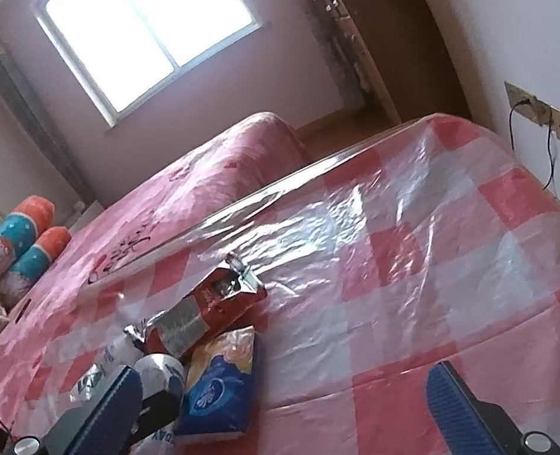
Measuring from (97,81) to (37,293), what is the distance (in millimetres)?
1962

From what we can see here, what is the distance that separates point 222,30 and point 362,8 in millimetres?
1483

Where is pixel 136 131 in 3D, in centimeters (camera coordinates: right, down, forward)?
(-112.3, -77.7, 268.6)

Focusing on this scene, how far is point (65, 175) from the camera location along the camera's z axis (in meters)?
2.768

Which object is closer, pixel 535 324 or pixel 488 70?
pixel 535 324

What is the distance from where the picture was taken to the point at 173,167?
1702mm

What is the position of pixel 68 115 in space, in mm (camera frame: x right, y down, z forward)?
(-1759, -978, 2621)

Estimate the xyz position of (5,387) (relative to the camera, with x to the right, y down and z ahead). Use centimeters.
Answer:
(-82.7, 44.5, 78.9)

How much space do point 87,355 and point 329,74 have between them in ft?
7.919

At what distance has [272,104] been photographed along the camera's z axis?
8.286 feet

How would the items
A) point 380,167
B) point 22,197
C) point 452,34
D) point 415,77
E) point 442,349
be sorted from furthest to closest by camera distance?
1. point 22,197
2. point 415,77
3. point 452,34
4. point 380,167
5. point 442,349

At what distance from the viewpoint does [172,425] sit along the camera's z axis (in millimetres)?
193

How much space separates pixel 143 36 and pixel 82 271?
2.080 metres

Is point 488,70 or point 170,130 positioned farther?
point 170,130

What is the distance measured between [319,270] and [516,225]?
0.459 feet

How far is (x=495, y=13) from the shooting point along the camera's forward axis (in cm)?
69.6

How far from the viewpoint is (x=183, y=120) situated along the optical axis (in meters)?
2.627

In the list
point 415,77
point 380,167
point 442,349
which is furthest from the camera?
point 415,77

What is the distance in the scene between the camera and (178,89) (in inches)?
99.02

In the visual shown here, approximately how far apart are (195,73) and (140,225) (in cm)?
176.4

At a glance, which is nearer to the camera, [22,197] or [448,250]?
[448,250]

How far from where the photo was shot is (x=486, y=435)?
0.216 ft

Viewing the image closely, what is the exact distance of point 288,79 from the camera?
2422 mm
